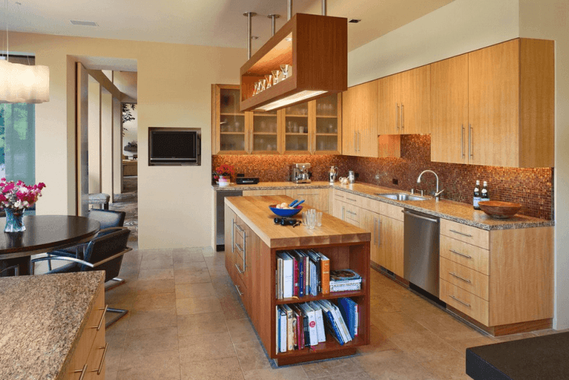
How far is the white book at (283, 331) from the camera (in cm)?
297.5
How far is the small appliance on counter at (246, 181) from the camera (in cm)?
661.7
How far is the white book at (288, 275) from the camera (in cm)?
300.8
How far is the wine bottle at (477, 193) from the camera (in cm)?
412.1
